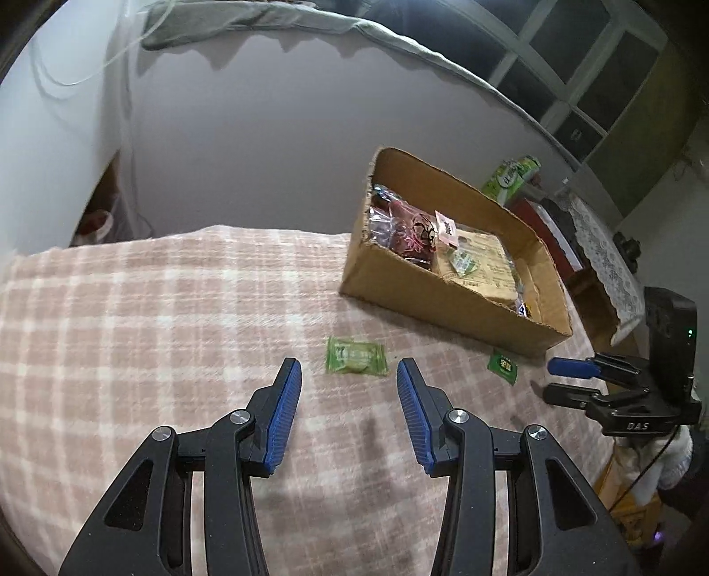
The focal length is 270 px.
Tell me: the spot at [367, 387] or the spot at [121, 214], which is nearer the camera?
Answer: The spot at [367, 387]
Depth of the plaid cloth located at [155, 310] from the viewer, in mm?
Answer: About 159 mm
the spot at [188, 355] vs the spot at [472, 252], which is further away
Answer: The spot at [472, 252]
which is deeper the spot at [356, 437] or the spot at [326, 63]
Answer: The spot at [326, 63]
In this image, is the spot at [169, 233] over 500 mm away from the camera? Answer yes or no.
Answer: Yes
